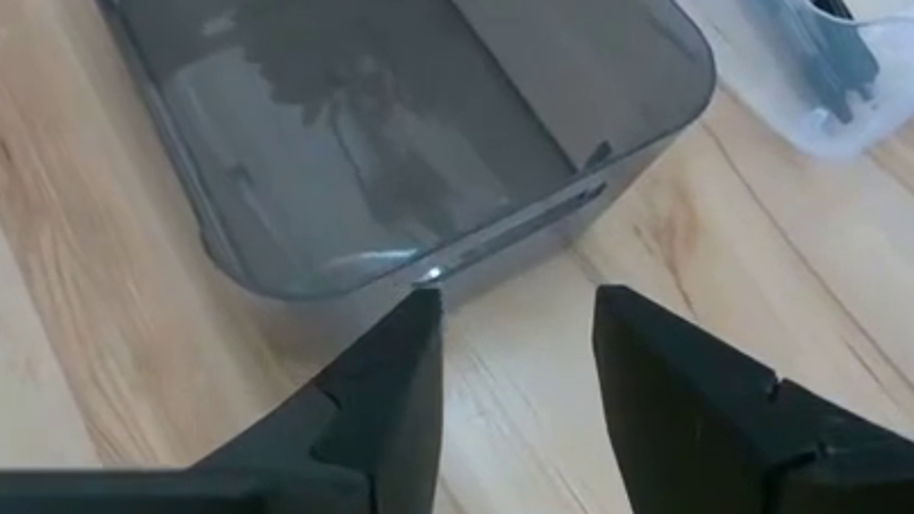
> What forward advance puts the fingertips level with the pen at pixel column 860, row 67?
Approximately 15.6 centimetres.
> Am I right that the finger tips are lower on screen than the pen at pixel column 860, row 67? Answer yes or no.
Yes.
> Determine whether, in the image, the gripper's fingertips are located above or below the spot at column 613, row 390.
Above.
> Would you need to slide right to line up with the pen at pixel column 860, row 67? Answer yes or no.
Yes.
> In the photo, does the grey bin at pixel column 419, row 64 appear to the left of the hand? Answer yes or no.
Yes.
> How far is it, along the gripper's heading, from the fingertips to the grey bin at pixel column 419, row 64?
Approximately 18.9 centimetres.
